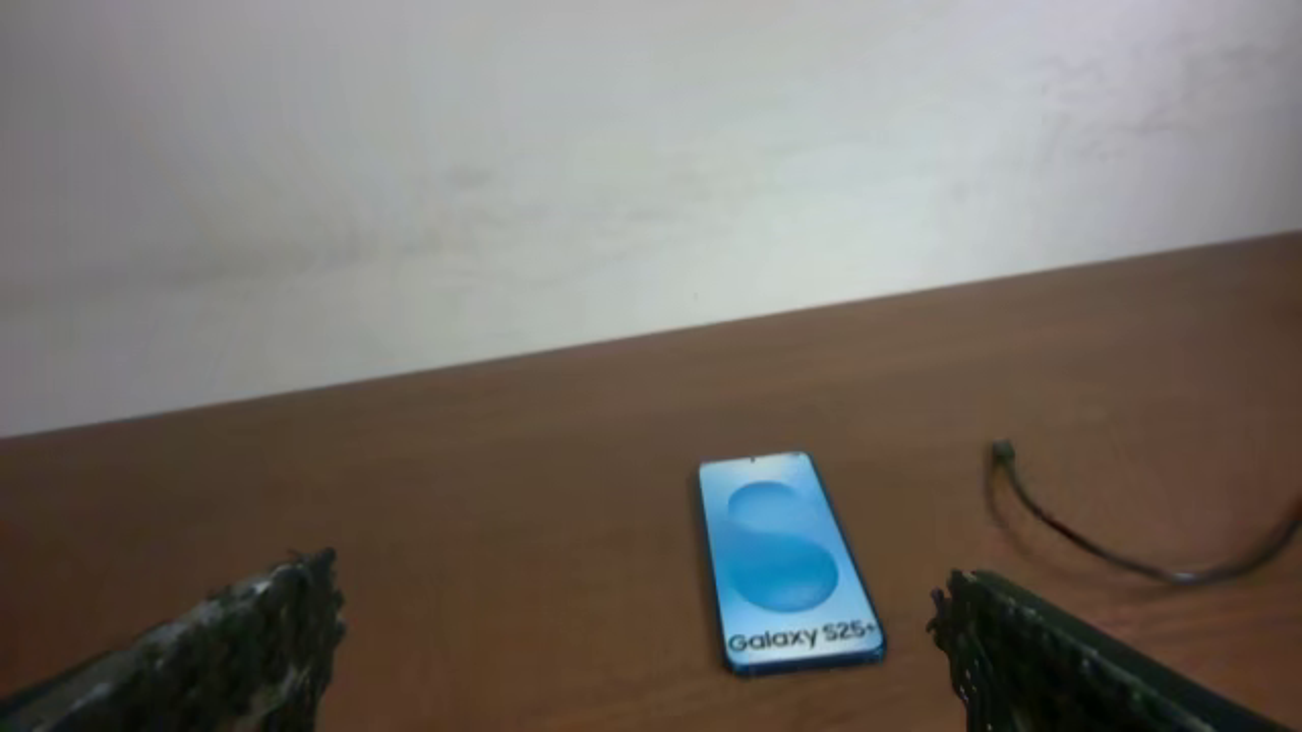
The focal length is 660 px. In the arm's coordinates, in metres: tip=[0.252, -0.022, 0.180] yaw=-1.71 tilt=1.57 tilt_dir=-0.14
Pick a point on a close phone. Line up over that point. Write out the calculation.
Close phone: at (798, 617)
Where the gripper would land: below the image
Offset right in the image ≈ 0.050 m
Offset up in the image ≈ 0.163 m
Image right, in the arm's axes = (cos(yaw), sin(yaw)) = (cos(-1.71), sin(-1.71)) = (-0.139, -0.990)
Image up, in the arm's axes = (-sin(yaw), cos(yaw)) = (0.990, -0.139)
Move = offset right · image right + offset up · image up = 0.050 · (-0.139, -0.990) + 0.163 · (0.990, -0.139) = (0.154, -0.072) m
New position = tip + move = (0.252, -0.022) + (0.154, -0.072) = (0.406, -0.094) m
Length of the move = √(0.154² + (-0.072)²) = 0.170 m
Lined up already (within 0.02 m)? 0.170 ≥ 0.02, so no
